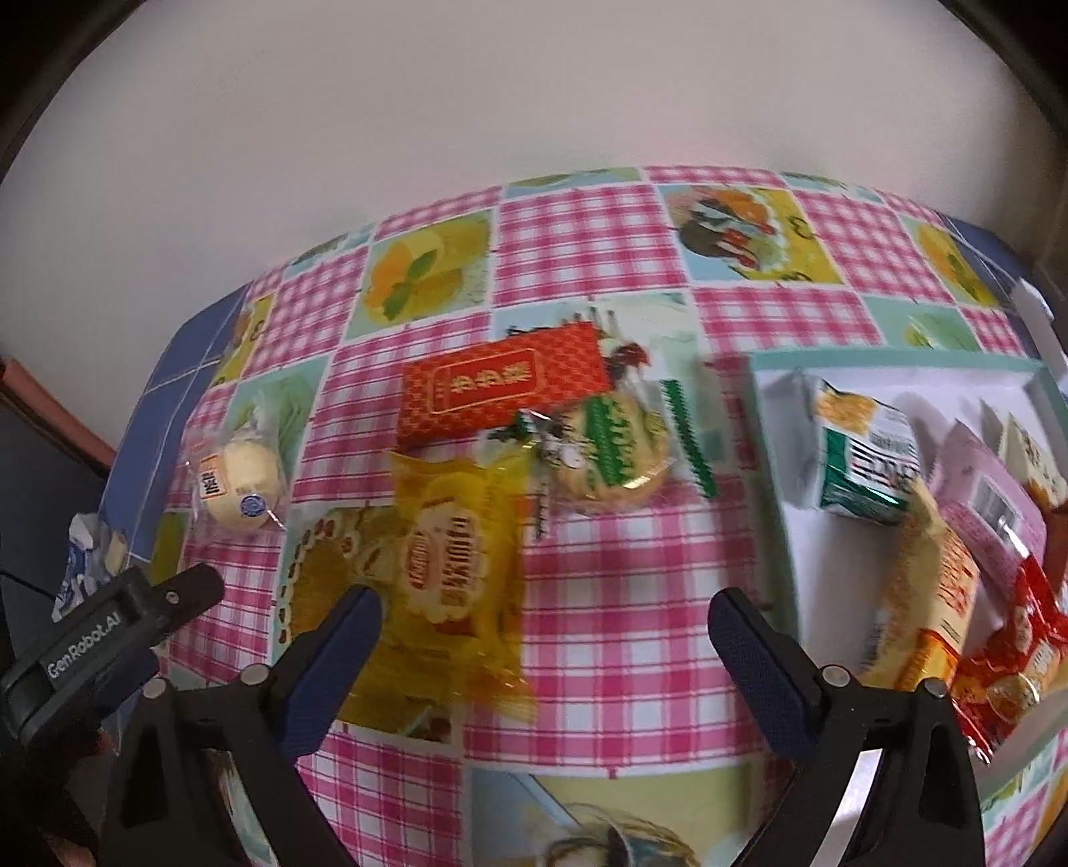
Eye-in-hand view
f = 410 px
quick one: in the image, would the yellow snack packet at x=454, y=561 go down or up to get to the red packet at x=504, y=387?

Up

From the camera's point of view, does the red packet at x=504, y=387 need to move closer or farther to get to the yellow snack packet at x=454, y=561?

Closer

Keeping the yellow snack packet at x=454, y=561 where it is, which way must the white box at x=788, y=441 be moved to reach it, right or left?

Left

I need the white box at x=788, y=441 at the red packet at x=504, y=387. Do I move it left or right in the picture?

Left

